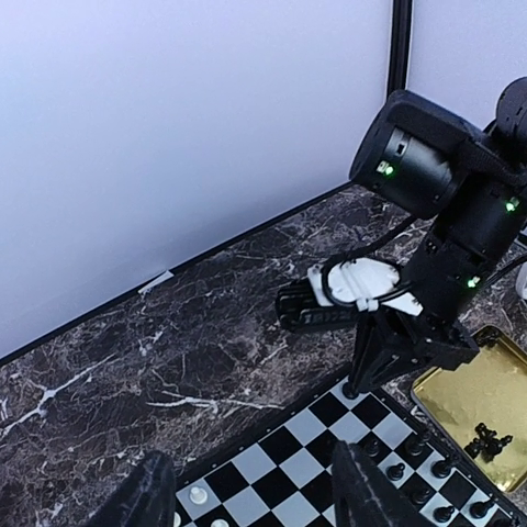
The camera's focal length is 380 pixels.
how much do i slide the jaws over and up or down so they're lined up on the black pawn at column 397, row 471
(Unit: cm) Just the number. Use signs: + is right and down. +14.0, +21.2
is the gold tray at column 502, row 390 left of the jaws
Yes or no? No.
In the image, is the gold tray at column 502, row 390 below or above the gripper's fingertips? Above.
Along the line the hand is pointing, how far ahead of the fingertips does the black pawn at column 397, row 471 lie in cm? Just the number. 13.3
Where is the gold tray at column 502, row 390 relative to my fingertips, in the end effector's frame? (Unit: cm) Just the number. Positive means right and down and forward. +30.6, +19.9, +21.1
